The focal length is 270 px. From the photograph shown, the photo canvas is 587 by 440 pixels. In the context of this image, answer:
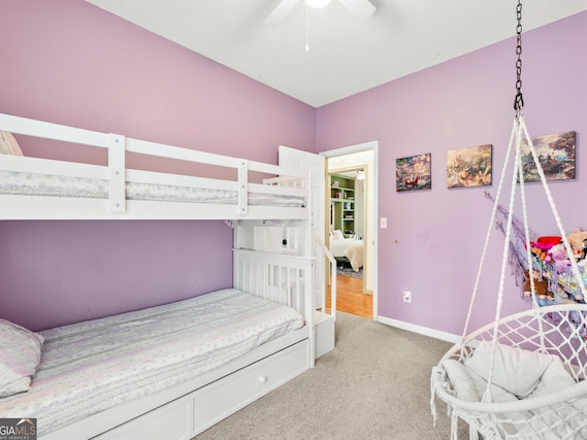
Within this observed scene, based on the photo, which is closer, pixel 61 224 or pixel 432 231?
pixel 61 224

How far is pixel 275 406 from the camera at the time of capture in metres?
1.71

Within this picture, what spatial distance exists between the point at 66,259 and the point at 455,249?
10.3 feet

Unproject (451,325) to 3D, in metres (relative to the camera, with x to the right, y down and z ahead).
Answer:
(1.51, 1.01, 2.54)

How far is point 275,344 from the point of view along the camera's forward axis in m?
1.88

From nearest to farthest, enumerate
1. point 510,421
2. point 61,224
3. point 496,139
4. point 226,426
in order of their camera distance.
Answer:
point 510,421 < point 226,426 < point 61,224 < point 496,139

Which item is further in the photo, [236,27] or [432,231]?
[432,231]

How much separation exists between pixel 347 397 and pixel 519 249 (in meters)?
1.75

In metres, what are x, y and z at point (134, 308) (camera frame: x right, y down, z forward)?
(-1.24, 0.70, 2.16)

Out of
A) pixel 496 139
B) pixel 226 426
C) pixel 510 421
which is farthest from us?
pixel 496 139

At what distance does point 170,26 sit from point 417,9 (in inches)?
73.9

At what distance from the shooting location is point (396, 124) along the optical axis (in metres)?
2.87

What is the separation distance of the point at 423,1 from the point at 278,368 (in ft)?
8.98

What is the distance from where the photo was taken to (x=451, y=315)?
2.53m

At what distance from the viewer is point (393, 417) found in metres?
1.59

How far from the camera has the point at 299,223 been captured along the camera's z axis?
2.21m

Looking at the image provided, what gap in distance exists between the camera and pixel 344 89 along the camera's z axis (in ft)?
10.2

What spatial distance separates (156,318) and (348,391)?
1.43 metres

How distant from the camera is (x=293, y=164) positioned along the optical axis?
325 centimetres

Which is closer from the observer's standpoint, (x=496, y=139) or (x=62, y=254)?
(x=62, y=254)

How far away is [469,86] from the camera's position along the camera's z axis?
7.91ft

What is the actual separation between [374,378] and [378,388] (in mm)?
124

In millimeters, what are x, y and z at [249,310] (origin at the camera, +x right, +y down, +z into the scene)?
(-330, 683, 2038)
